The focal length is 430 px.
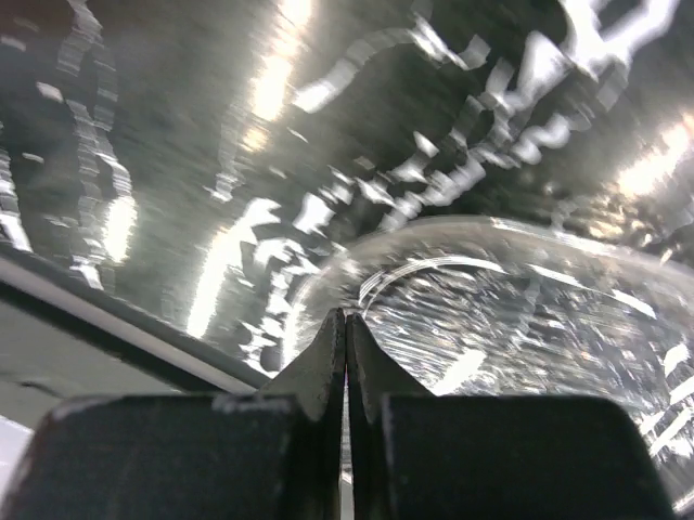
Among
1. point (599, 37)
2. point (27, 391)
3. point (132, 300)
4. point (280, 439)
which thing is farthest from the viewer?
point (27, 391)

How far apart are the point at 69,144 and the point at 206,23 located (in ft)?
0.233

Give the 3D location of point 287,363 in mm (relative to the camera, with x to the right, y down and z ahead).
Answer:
(-14, 22, 96)

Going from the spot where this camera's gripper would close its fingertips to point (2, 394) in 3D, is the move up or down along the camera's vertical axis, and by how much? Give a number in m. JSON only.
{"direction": "down", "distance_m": 0.059}

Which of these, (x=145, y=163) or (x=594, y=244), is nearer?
(x=594, y=244)

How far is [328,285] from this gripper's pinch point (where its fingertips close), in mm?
14

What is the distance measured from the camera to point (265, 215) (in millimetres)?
142

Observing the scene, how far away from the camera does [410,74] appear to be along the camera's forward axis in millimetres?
107

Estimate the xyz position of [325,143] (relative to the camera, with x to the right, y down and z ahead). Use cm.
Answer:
(-0.7, -3.5, 12.3)

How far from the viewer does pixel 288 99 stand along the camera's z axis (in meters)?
0.118

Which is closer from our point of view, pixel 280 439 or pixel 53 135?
pixel 280 439

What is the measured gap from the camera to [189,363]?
217 mm

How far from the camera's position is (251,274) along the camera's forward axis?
0.158 metres

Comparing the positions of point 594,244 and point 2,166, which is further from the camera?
point 2,166

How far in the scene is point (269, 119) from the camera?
12.3 centimetres

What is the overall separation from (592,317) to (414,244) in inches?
2.39

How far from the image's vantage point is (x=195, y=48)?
4.57 inches

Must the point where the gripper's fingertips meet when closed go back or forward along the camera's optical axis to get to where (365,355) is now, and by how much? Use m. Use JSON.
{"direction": "back", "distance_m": 0.051}

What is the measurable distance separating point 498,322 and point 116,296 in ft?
0.519

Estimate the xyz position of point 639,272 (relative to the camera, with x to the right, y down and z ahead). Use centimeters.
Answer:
(8.3, 0.2, 12.1)

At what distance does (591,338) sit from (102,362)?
22.1cm

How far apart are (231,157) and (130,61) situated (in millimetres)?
39

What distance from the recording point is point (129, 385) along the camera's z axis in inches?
8.67

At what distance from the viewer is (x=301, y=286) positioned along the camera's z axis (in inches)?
6.13

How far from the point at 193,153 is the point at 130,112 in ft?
0.075

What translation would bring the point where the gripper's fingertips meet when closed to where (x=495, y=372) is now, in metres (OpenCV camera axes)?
(0.055, 0.020, 0.006)

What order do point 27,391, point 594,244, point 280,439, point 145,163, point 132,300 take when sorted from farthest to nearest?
point 27,391 → point 132,300 → point 145,163 → point 594,244 → point 280,439
